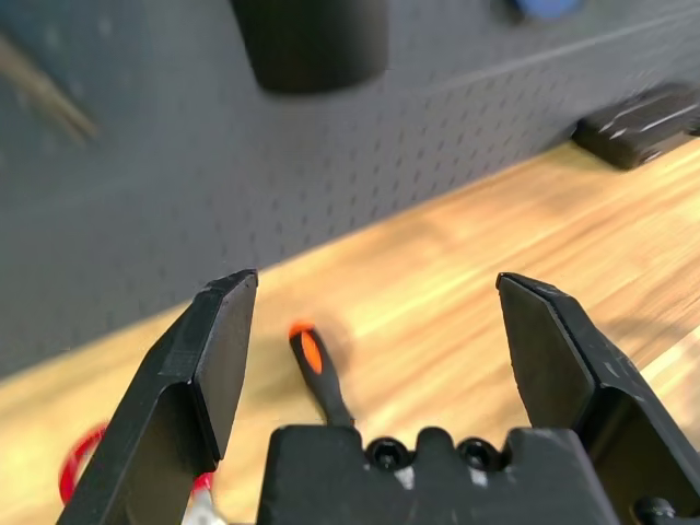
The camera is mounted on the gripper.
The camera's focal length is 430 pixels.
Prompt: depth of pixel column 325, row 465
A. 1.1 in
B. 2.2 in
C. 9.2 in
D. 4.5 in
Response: B

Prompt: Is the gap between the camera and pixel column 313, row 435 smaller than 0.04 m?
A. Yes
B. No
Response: B

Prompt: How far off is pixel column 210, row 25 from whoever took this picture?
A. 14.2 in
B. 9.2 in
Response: B

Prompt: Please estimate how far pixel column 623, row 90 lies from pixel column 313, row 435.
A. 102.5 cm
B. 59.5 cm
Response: B

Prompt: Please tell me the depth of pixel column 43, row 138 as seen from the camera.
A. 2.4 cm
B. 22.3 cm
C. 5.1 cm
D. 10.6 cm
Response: B

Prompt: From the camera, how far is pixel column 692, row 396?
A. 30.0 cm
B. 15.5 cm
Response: A

